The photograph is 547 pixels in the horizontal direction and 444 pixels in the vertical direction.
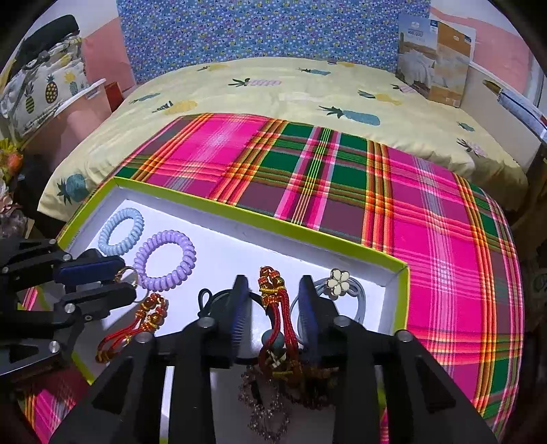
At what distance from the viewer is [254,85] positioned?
63.8cm

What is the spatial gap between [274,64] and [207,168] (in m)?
1.030

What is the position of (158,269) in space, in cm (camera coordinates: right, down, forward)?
(-8.9, 3.2, 14.5)

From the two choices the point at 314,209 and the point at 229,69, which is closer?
the point at 314,209

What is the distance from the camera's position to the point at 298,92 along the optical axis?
1.921 feet

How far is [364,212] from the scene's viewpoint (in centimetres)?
17.8

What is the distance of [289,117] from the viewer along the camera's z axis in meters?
0.440

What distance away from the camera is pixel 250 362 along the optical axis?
107 millimetres

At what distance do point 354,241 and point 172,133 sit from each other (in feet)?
0.974

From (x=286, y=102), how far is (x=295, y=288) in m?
0.541

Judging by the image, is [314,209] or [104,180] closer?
[314,209]

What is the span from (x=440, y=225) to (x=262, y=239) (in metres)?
0.182

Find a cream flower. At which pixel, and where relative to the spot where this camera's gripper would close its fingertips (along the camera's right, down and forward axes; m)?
(337, 281), offset (0.039, -0.004, -0.006)

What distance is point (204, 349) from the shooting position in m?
0.065

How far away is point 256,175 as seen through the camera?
209mm

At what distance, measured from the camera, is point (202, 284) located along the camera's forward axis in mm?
139

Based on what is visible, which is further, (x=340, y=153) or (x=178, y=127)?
(x=178, y=127)

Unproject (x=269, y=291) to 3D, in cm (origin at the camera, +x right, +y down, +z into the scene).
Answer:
(-0.2, 3.9, 12.8)
